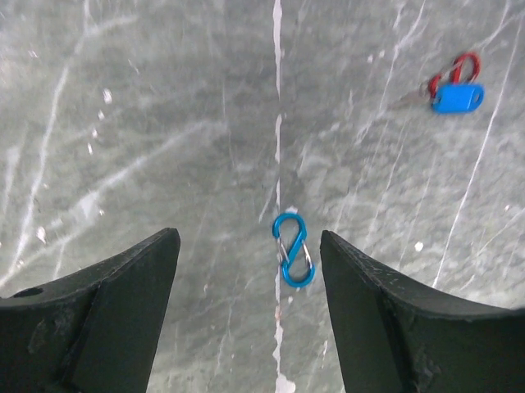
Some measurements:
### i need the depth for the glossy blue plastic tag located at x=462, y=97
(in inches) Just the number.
9.5

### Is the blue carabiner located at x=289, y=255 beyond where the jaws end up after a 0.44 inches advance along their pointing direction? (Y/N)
Y

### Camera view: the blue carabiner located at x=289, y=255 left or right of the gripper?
right

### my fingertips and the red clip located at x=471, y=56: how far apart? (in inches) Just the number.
9.0

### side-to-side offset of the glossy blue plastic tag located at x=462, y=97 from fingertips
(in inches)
right: 5.9

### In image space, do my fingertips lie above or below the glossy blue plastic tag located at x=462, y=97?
below

